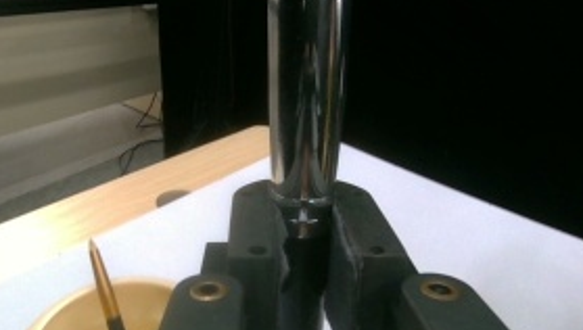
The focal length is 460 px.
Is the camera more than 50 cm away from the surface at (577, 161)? Yes
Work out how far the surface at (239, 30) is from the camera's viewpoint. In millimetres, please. The depth is 1458 mm.
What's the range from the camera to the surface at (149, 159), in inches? I'd estimate 75.3 in.
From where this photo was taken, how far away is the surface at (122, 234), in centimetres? The depth is 40.4 cm.
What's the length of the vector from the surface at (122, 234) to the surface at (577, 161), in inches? It's about 33.7 in.
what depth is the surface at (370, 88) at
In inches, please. Roughly 44.6 in.
